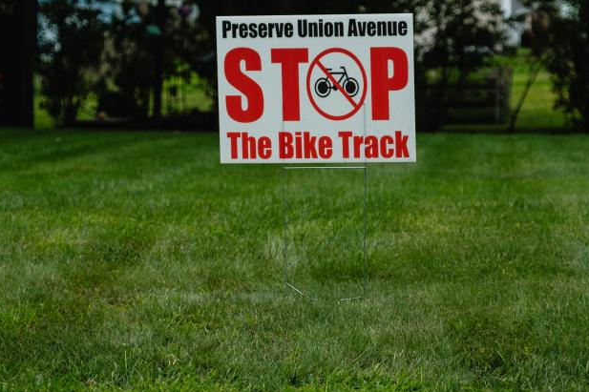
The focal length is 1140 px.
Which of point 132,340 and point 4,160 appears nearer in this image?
point 132,340

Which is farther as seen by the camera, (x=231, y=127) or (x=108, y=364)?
(x=231, y=127)

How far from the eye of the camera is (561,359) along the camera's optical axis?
4.51 metres

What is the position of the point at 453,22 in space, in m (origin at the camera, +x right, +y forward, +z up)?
(2.64, 18.85, 2.87)

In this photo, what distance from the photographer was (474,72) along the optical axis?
63.2ft

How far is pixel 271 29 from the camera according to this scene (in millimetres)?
5577

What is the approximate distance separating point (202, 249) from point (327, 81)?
1.65m

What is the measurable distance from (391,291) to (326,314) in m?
0.56

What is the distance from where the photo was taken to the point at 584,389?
13.8 ft

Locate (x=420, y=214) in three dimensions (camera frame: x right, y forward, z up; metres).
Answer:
(0.89, 8.08, -0.13)

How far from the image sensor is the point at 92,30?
19.4 metres

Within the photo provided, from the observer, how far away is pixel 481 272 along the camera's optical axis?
6.14 metres

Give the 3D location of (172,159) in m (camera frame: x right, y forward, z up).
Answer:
(-1.29, 12.06, 0.38)

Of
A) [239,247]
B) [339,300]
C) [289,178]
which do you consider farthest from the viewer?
[289,178]

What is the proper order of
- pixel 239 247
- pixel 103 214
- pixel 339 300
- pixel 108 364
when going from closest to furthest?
pixel 108 364 → pixel 339 300 → pixel 239 247 → pixel 103 214

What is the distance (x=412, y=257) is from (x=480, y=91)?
590 inches

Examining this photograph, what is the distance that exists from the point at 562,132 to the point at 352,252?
42.1 ft

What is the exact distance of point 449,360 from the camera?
180 inches

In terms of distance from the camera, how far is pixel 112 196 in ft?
29.4

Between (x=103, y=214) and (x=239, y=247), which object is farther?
(x=103, y=214)

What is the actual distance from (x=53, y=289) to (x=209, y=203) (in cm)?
289

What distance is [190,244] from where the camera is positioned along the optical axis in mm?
6926

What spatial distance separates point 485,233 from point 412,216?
2.79 ft
